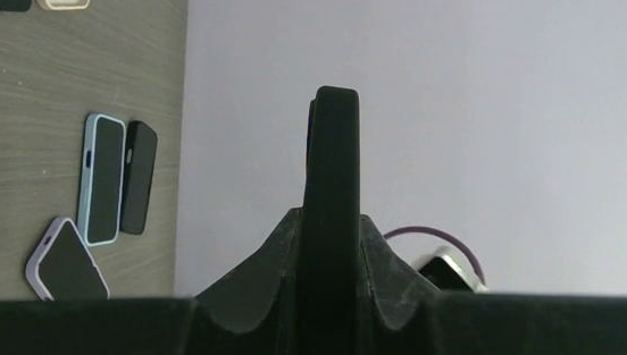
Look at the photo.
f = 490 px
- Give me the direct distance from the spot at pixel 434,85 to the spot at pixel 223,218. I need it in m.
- about 0.447 meters
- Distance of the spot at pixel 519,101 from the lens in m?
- about 0.851 meters
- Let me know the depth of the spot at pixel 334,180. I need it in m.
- about 0.111 meters
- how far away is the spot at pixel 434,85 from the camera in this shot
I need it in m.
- about 0.861 meters
